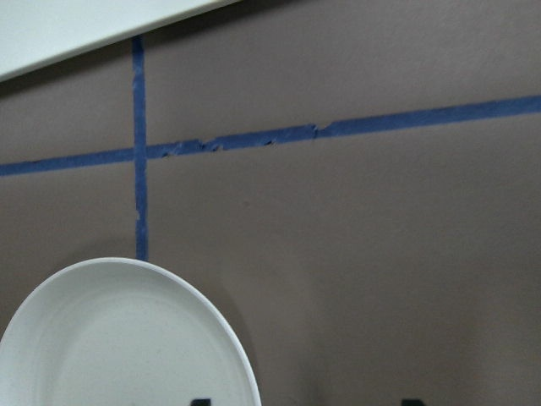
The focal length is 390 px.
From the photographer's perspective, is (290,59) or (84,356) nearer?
(290,59)

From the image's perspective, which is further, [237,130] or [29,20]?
[29,20]

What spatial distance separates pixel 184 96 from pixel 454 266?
0.206 meters

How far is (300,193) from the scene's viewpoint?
24.8 cm

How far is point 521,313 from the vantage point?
21.1cm

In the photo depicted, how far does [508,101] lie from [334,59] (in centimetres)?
10.3

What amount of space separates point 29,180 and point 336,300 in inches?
9.95

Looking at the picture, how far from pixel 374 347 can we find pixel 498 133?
0.142 m

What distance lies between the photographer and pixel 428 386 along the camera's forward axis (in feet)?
0.723

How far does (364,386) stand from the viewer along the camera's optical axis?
9.03 inches

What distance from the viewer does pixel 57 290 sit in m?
0.268

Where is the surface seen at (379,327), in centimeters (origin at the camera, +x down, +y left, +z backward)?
(7.4, -6.3, -23.0)

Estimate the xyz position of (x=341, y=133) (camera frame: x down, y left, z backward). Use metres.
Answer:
(-0.043, -0.043, -0.244)

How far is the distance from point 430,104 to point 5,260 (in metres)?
0.330

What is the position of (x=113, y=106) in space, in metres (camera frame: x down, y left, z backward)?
(-0.071, 0.117, -0.291)

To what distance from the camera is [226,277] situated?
257 mm

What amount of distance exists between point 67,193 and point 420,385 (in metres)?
0.274

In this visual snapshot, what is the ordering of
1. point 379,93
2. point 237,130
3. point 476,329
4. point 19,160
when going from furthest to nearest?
point 19,160 > point 237,130 > point 379,93 > point 476,329

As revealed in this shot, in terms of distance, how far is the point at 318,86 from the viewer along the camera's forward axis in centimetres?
25.0

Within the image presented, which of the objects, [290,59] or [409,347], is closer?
[409,347]

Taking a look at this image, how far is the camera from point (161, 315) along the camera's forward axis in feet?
0.861

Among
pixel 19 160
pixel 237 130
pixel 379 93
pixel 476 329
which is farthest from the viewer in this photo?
pixel 19 160

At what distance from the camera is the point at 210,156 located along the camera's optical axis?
26.7 cm
